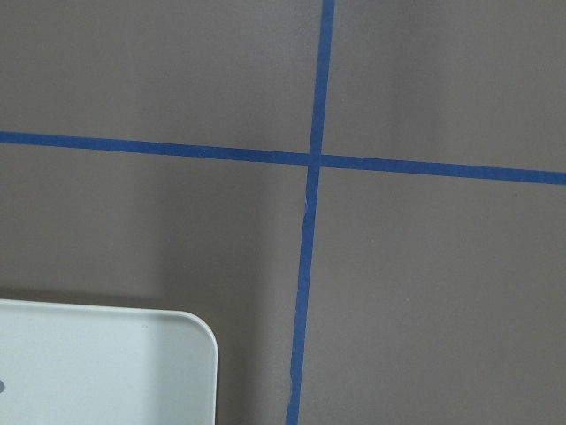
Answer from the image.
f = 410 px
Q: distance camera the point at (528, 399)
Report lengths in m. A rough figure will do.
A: 0.33 m
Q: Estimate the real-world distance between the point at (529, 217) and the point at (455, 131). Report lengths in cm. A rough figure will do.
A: 9 cm
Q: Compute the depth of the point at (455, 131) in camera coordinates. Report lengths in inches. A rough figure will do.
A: 13 in
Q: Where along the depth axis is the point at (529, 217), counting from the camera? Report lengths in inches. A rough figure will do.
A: 13 in
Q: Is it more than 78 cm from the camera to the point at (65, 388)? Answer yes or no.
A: No
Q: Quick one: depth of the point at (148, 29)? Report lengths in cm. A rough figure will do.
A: 34 cm
